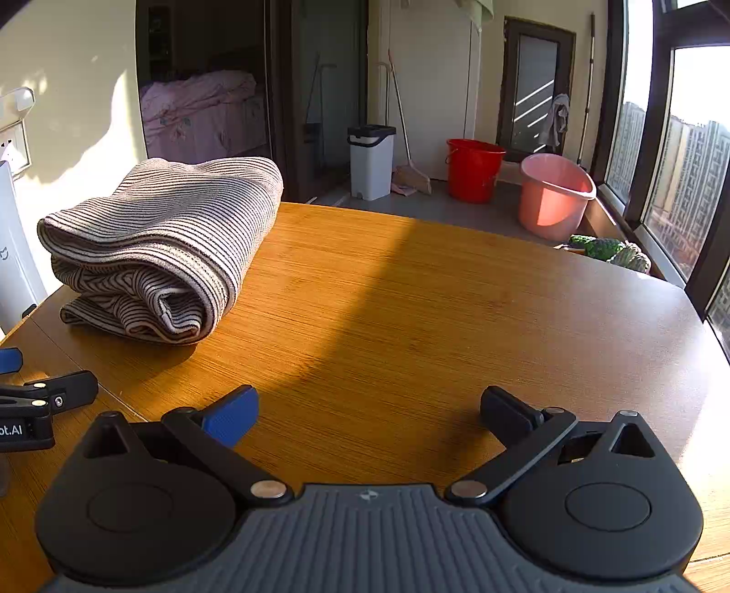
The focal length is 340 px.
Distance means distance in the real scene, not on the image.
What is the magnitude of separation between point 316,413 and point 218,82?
1.927m

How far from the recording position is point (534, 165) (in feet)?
5.223

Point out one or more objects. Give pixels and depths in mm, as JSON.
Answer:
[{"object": "round wooden table", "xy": [410, 283], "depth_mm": 236}]

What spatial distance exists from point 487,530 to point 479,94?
7.350ft

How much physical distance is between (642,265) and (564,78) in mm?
1362

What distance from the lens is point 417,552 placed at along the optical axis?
0.151 feet

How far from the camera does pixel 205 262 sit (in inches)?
6.49

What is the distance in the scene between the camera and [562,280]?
0.801ft

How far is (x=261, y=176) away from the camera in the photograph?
25.6cm

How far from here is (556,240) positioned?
1494mm

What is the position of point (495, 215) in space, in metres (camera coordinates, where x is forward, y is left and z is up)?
(1.707, -0.673, 0.518)

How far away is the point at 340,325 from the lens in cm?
19.9

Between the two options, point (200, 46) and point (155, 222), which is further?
point (200, 46)

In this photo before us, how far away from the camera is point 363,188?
1.741 m

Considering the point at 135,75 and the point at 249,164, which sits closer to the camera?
the point at 249,164

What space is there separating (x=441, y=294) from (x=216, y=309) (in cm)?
14.3

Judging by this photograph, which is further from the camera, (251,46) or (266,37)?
(251,46)

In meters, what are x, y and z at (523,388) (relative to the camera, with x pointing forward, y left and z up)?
(0.163, -0.080, -0.041)
